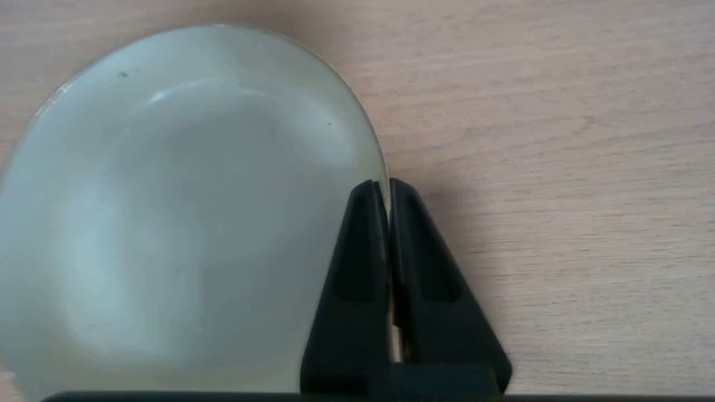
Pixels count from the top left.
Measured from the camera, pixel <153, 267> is 6.1 inches away.
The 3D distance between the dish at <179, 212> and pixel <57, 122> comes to 2.4 inches.
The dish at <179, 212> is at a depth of 6.1 inches.
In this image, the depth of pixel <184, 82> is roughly 6.0 inches.
